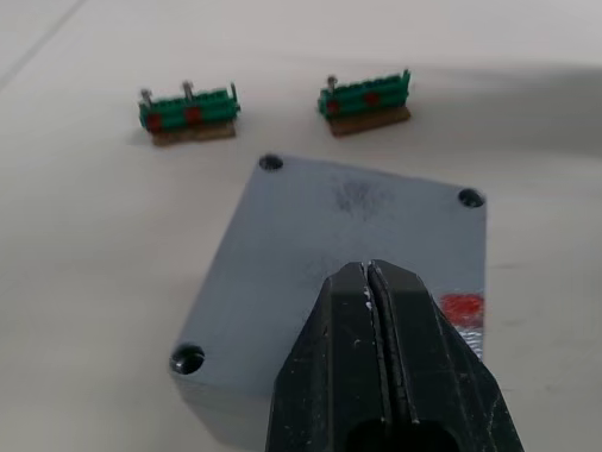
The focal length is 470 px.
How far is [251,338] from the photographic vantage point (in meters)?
0.10

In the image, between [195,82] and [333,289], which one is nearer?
[333,289]

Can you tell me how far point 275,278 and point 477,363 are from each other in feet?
0.20

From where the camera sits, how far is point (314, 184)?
138 mm

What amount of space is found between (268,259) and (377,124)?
13.9 cm

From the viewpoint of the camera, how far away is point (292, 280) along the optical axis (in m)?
0.11

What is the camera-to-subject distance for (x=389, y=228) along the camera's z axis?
0.13 m

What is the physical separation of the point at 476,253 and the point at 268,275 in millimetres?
55

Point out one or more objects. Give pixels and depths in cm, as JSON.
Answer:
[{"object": "flat grey lid", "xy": [357, 223], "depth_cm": 12.8}]

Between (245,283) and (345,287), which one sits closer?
(345,287)

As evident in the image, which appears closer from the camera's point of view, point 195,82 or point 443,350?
point 443,350

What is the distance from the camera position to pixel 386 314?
7.2cm

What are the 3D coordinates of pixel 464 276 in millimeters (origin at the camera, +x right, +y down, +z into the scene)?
(42, 13, 117)

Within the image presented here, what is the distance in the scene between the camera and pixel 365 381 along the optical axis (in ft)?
0.20

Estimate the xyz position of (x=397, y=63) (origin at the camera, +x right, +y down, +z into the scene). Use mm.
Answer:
(57, -94, 272)

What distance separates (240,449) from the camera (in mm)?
138

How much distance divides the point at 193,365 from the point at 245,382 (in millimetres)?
13

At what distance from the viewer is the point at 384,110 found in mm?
240
